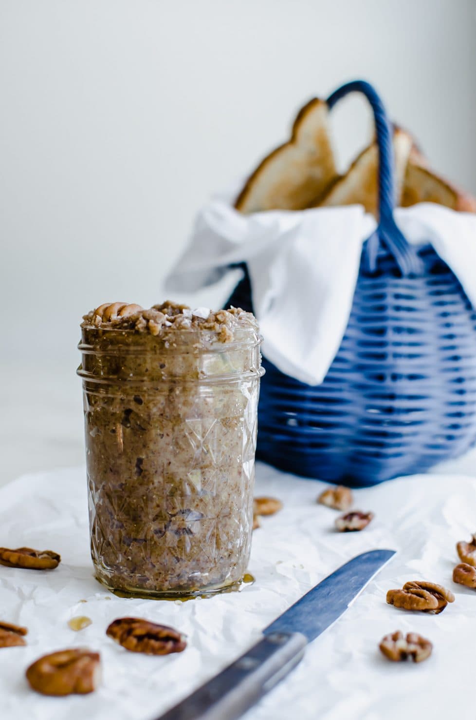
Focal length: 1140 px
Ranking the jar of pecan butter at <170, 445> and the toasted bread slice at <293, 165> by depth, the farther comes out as the toasted bread slice.
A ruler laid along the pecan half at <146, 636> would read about 2.8 centimetres.
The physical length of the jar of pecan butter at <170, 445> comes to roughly 11.1 centimetres.
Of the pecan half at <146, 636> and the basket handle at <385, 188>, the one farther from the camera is the basket handle.
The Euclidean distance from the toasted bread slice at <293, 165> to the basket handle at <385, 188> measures 10.1 centimetres.
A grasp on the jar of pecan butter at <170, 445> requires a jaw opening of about 6.3 centimetres.
